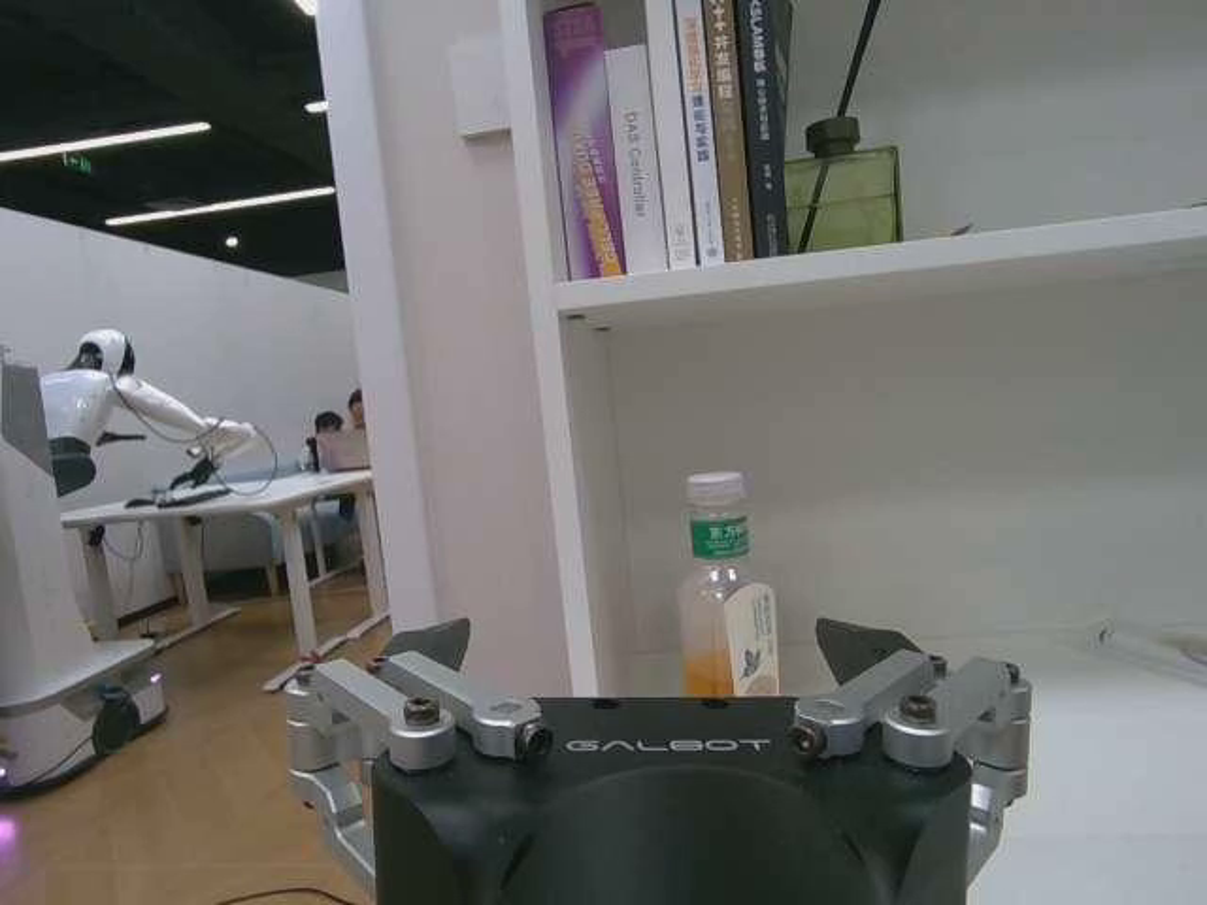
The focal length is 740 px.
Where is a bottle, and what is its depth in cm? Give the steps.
Location: (725, 592)
Endpoints: (681, 587), (766, 582)
Size in pixels = √((766 - 681)² + (587 - 582)²) = 85 px
Real size ≈ 5.9 cm
Distance from the camera = focal length · real size / size in pixels = 740 · 5.9 / 85 = 51.4 cm
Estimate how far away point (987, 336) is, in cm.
68.5
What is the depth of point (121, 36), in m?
4.626
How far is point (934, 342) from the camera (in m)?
0.692
